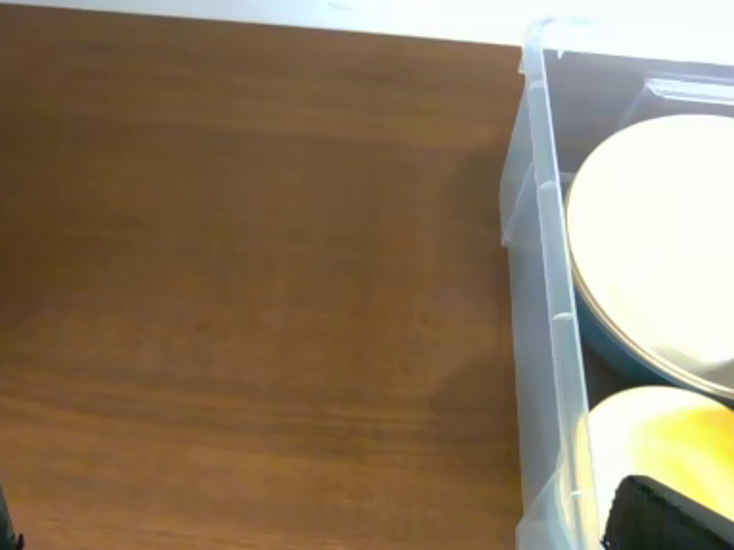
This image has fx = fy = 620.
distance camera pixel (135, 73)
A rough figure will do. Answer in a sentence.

It's 56 centimeters away.

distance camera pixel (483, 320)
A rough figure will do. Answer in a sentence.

It's 44 centimeters away.

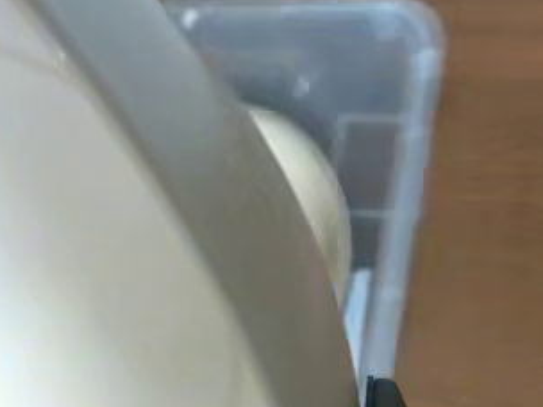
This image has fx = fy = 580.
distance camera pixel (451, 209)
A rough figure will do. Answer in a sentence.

It's 40 centimeters away.

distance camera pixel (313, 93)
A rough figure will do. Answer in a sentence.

It's 41 centimeters away.

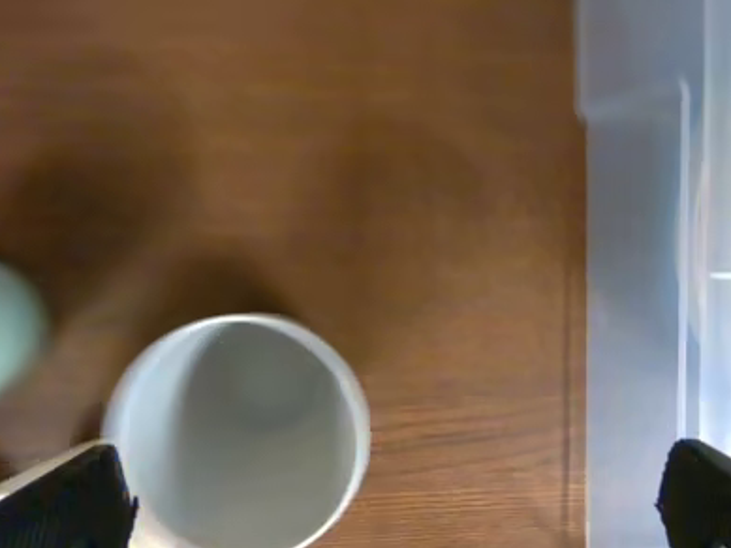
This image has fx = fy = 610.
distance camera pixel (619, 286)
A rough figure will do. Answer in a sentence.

It's 28 centimeters away.

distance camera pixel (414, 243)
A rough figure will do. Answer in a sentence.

It's 28 centimeters away.

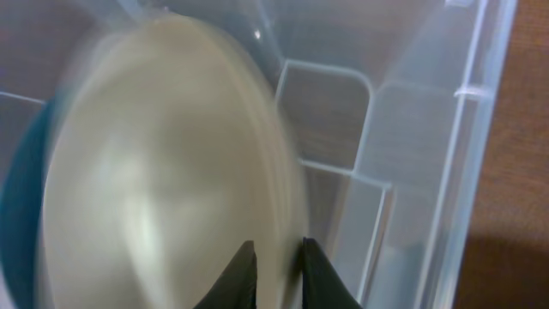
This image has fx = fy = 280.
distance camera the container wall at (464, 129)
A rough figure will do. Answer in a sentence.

It's 19 centimeters away.

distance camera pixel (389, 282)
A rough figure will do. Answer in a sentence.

It's 19 centimeters away.

